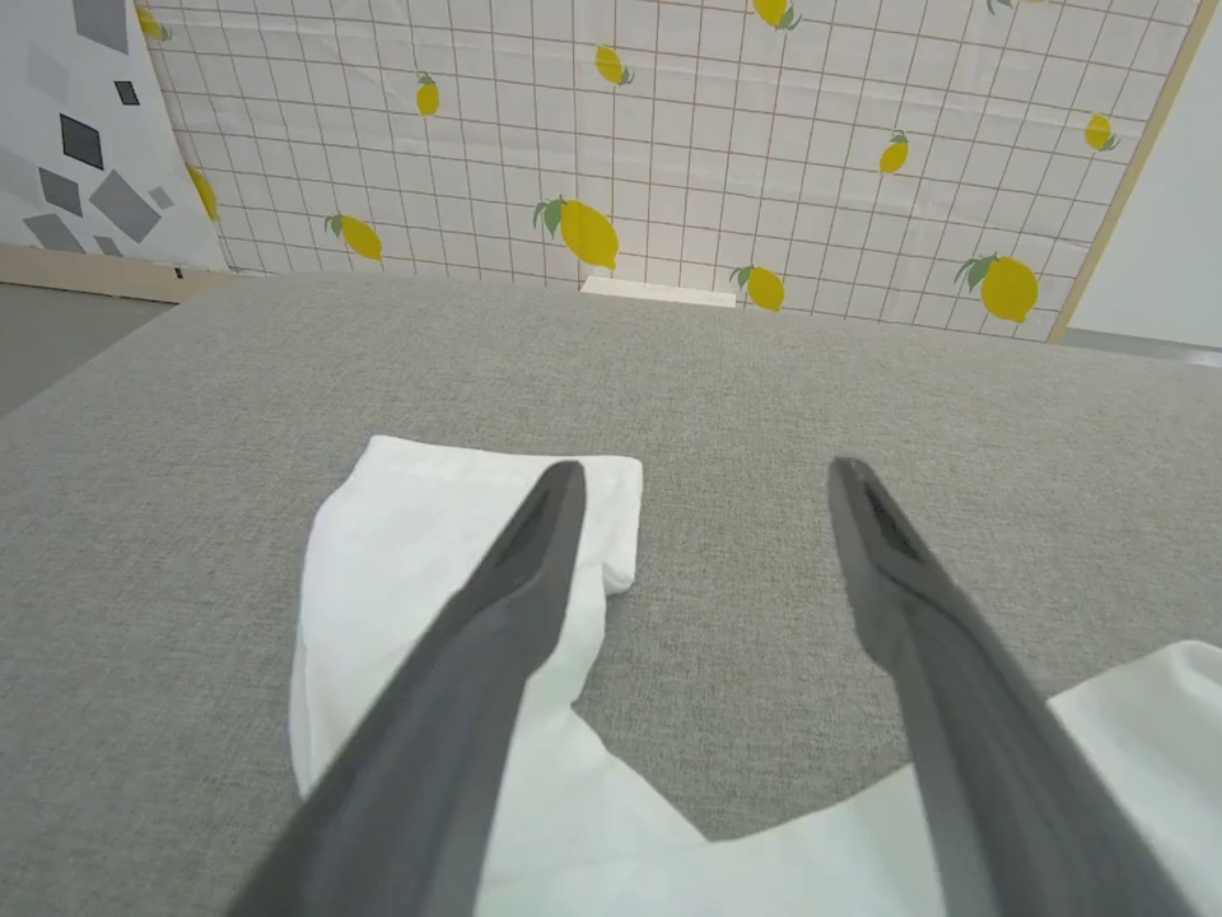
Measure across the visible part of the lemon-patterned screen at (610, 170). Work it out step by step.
Actual span ≈ 123.9 cm
Edge pixels: (201, 170), (1136, 170)
Span in pixels = 1136 − 201 = 935 px
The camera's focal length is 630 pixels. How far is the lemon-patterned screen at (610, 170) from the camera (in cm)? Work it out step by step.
Distance = focal length × actual span / span in pixels = 630 × 123.9 / 935 = 83.5 cm
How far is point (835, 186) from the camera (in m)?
0.80
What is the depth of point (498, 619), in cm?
7.8
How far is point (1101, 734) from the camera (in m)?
0.18
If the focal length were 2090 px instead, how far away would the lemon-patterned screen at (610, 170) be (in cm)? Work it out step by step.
Distance = focal length × actual span / span in pixels = 2090 × 123.9 / 935 = 277.0 cm
